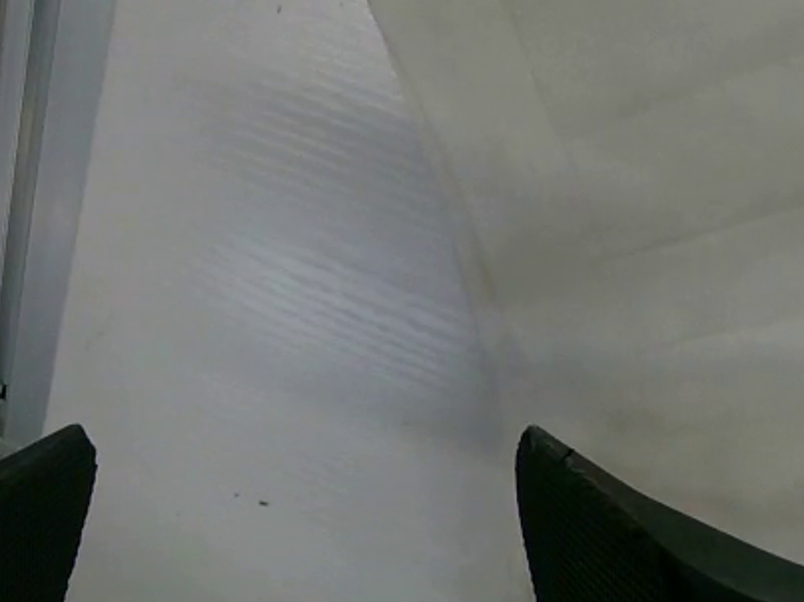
Input: Find the distance between the thin white fabric garment at pixel (683, 72) and the camera. (Unit: cm)
Output: 20.9 cm.
Input: Which way to the thin white fabric garment at pixel (683, 72) from the tool tip, left or right?
Output: Right.
